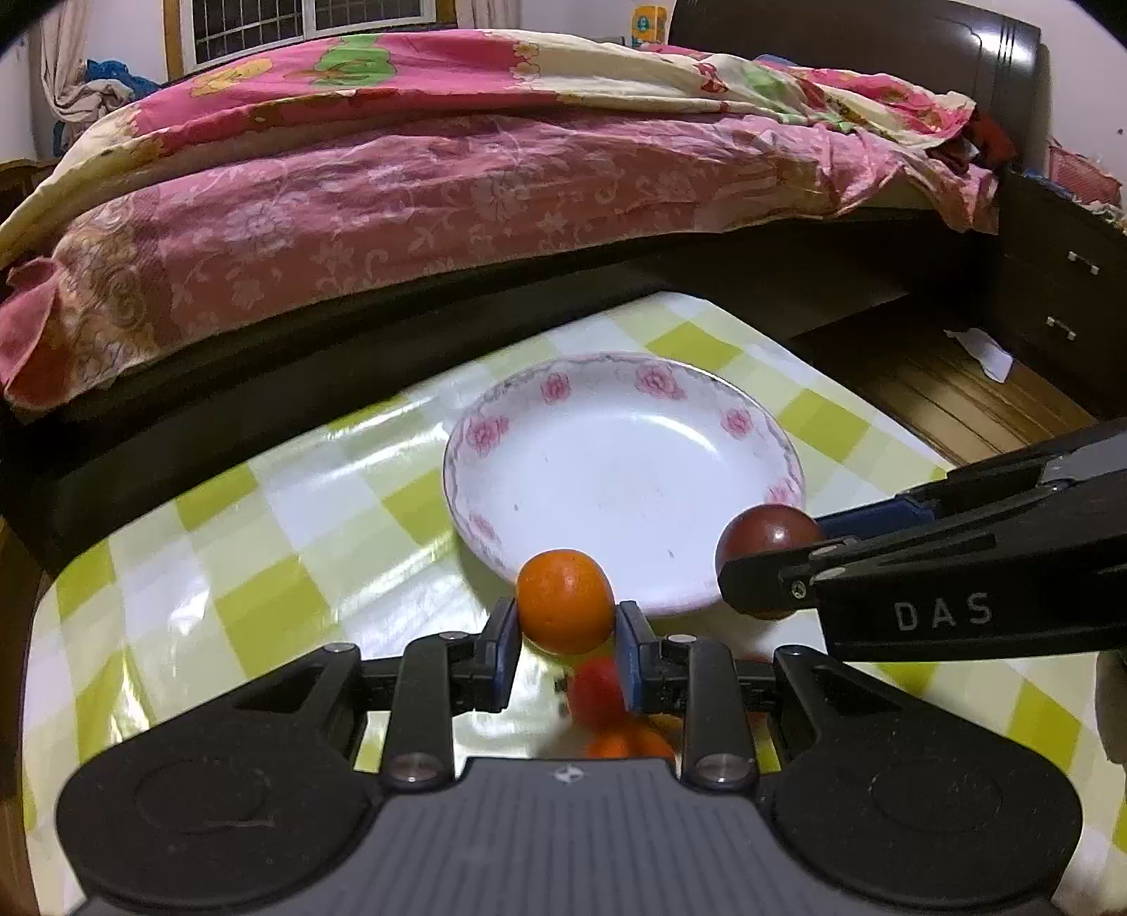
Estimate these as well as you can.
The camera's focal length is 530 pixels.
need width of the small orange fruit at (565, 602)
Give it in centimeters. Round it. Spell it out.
three centimetres
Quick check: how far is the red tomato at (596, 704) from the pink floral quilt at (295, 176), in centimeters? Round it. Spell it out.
thirty-four centimetres
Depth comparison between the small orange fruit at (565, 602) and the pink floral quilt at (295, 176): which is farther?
the pink floral quilt
